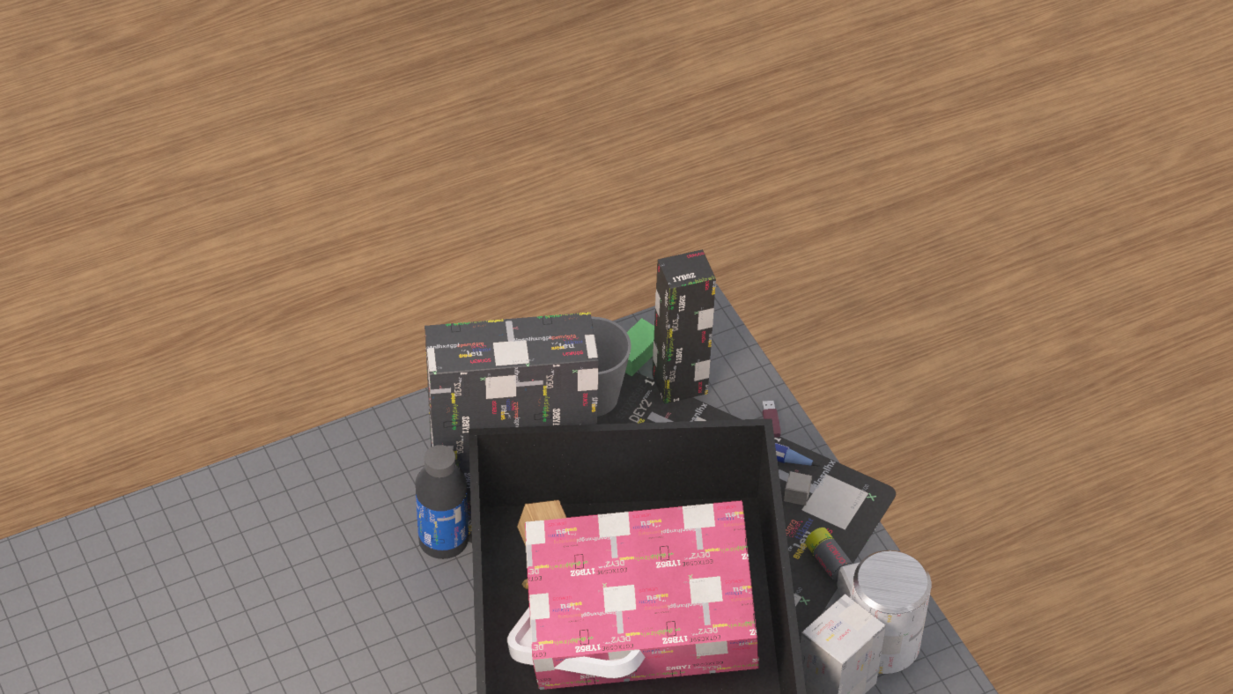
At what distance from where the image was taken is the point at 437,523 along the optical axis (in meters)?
2.66

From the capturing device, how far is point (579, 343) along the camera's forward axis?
2621 mm

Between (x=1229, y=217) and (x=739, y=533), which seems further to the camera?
(x=1229, y=217)

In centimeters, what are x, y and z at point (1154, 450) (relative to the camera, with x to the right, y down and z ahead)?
(72.3, 13.9, 363.3)

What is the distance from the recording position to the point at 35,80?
4.05 metres

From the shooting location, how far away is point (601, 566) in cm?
256.0

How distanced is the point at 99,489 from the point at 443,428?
1038 millimetres

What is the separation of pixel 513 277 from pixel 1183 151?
102.1 centimetres

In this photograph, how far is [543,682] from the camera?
8.365 ft

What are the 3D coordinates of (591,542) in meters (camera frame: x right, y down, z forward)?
(-0.024, 0.187, 2.576)

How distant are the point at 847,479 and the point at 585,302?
41.85 inches

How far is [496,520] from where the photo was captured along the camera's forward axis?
2.73 meters

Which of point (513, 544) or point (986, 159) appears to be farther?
point (986, 159)

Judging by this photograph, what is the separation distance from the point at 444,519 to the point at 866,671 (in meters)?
0.44

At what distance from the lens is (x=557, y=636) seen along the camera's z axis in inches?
99.30

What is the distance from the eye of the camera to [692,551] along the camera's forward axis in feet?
8.40

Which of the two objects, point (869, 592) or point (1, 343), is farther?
point (1, 343)
